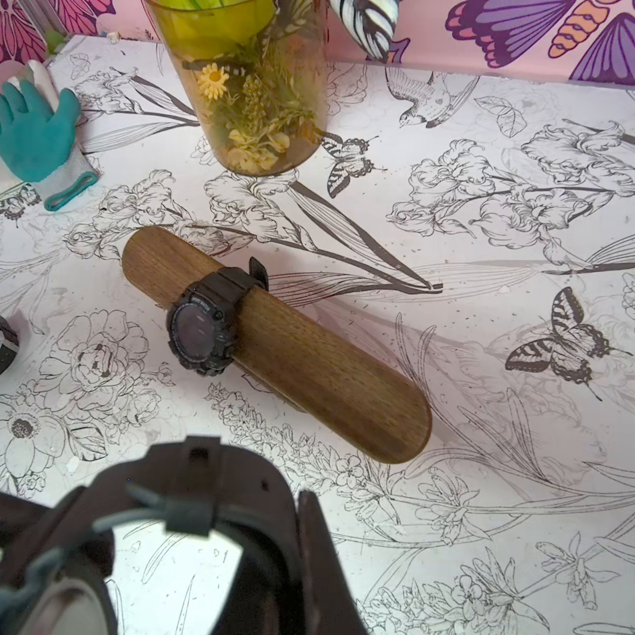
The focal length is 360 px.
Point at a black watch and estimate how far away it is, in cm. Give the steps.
Pixel: (205, 309)
Endpoints: (184, 366), (235, 267)
Size in pixels = √((235 - 184)² + (366 - 267)²) = 111 px
Actual size ≈ 7.2 cm
Depth = focal length · actual size / size in pixels = 360 · 7.2 / 111 = 23.4 cm
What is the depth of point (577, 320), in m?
0.295
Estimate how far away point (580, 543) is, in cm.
23.7
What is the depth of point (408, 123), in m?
0.410
